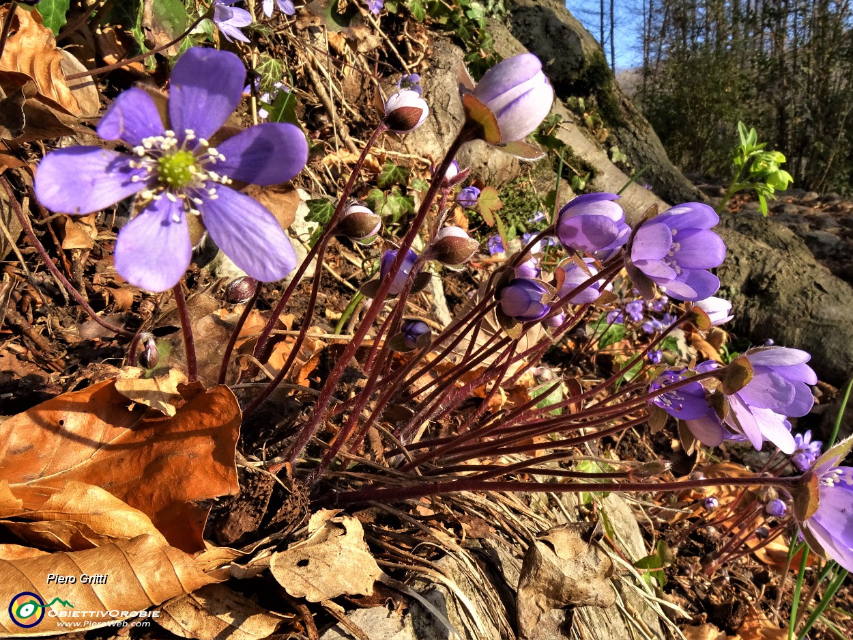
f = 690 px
Judging from the image, how far is the large dry beech leaf at (327, 560) from the flower petal at (84, 179)? Answer in centimetres. Digits only.
6.2
Let me check the distance from the point at (125, 453) to the brown dried leaf at (77, 518). Answer in centimetres. Digits only.
1.5
How far does the brown dried leaf at (77, 518) lie from the point of view of this shot? Answer in centimetres. Digits only.
9.6
Guess how far the flower petal at (84, 179) is from the lens. Answer in centimetres. Digits only.
8.3
what depth is the large dry beech leaf at (327, 560) at
Answer in centimetres. Digits only.
10.1
